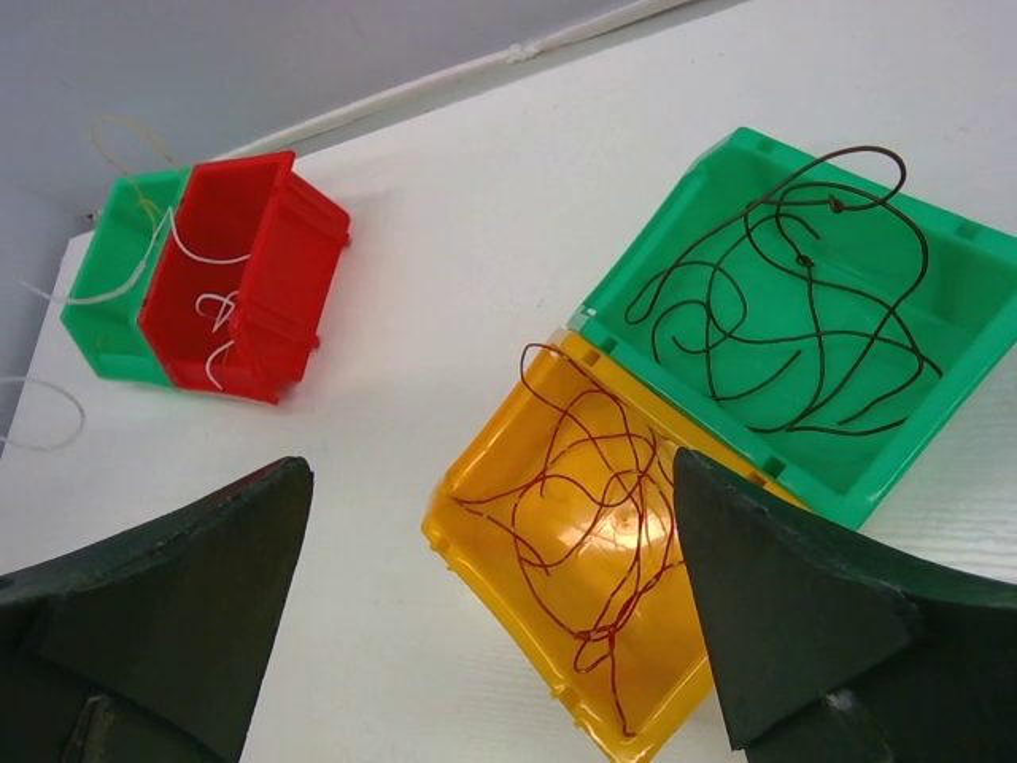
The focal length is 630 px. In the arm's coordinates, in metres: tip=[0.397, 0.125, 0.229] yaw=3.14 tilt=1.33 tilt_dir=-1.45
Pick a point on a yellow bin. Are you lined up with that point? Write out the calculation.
Yellow bin: at (588, 557)
Spot straight below the gripper: (692, 572)
Gap right in the image: about -0.053 m
Gap up in the image: about 0.012 m
Image right, in the arm's axes = (cos(yaw), sin(yaw)) = (cos(3.14), sin(3.14)) = (-1.000, 0.002)
Image up, in the arm's axes = (-sin(yaw), cos(yaw)) = (-0.002, -1.000)
Move = gap right * image right + gap up * image up = -0.053 * (-1.000, 0.002) + 0.012 * (-0.002, -1.000) = (0.053, -0.012) m
Goal = tip + move = (0.397, 0.125) + (0.053, -0.012) = (0.450, 0.113) m
Length of the move = sqrt(0.053^2 + (-0.012)^2) = 0.054 m
Lined up (within 0.02 m)? 0.054 >= 0.02, so no
